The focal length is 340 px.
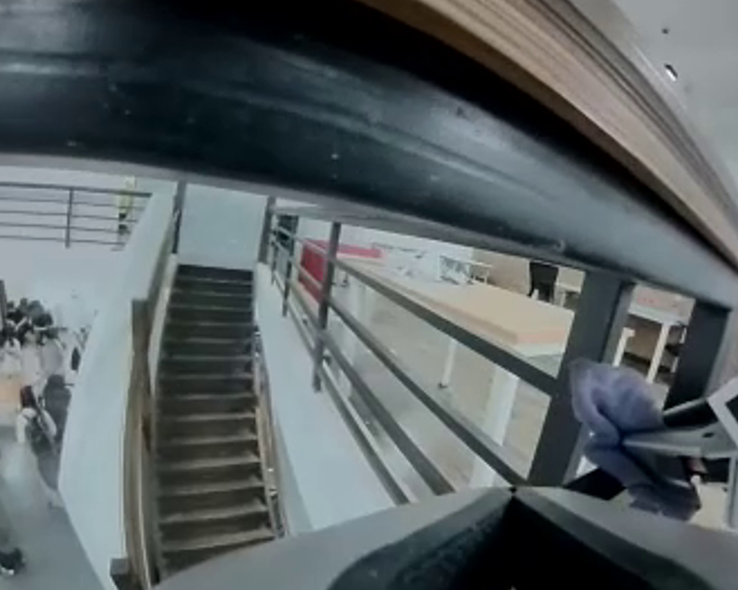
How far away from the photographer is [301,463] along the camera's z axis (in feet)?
5.478

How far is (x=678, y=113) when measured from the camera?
10.0 cm

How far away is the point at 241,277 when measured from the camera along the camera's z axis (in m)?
5.657

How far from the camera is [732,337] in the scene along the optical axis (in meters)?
0.206

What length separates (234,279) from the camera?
5601mm

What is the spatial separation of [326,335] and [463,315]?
2.662ft

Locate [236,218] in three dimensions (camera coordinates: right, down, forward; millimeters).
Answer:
(-2669, -1496, 7107)

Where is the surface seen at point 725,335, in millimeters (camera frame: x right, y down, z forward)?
(331, 34, 200)

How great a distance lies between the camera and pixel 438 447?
161.8 centimetres

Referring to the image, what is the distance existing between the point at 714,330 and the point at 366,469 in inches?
48.32

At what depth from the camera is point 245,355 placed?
4.734 m

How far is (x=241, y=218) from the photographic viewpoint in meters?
7.140

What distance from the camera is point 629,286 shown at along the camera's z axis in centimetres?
33.8

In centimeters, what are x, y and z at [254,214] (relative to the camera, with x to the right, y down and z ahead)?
(-235.9, -161.7, 726.3)

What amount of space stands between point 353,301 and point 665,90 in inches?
72.30

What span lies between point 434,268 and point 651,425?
1.606 metres

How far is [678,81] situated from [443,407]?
159.31 inches

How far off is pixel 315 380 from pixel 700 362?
172.6 centimetres
